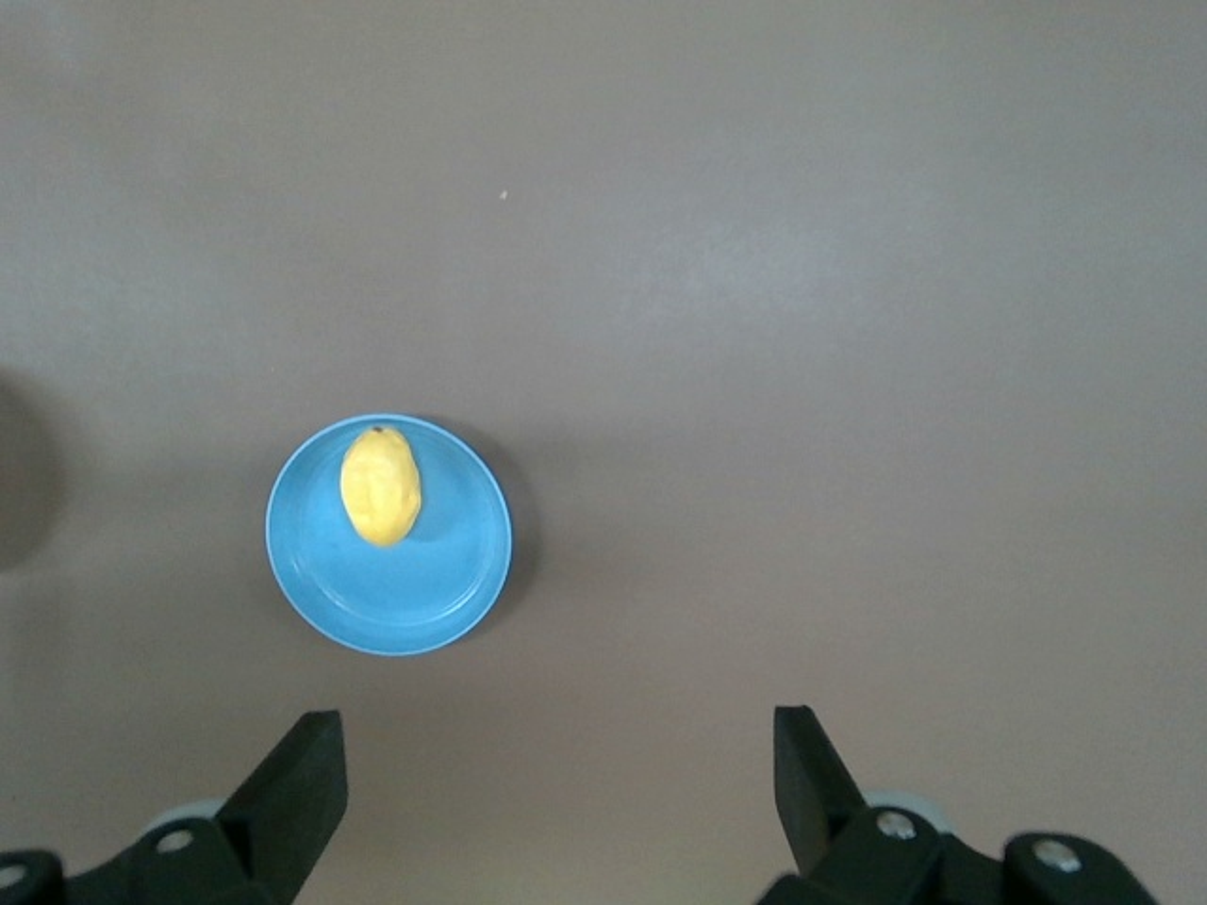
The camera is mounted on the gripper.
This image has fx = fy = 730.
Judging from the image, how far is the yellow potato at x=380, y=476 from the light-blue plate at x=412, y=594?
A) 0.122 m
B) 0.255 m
A

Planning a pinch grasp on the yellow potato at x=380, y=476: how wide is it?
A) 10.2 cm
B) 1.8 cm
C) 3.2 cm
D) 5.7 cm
D

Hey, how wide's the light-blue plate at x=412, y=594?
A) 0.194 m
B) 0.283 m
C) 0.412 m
A

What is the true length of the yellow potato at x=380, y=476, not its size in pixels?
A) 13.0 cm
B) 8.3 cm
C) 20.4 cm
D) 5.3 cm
B

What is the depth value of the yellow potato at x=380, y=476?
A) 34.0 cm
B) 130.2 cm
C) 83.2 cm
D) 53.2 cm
D

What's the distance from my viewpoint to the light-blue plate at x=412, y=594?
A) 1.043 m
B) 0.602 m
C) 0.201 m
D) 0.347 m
B

